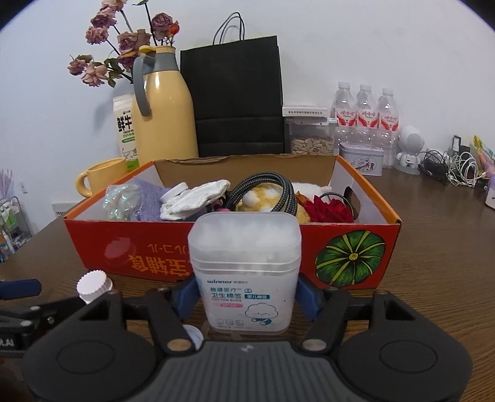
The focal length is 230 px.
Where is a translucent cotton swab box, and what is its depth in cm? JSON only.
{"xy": [244, 272], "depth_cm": 11.3}
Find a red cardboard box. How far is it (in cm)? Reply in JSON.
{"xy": [130, 247], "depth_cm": 19.0}
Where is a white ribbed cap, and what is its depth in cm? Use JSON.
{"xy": [94, 285], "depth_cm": 18.2}
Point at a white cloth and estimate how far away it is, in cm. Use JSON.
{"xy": [194, 198], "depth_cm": 23.0}
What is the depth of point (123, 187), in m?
0.25
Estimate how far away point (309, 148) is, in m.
0.49
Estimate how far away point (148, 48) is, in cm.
31.7
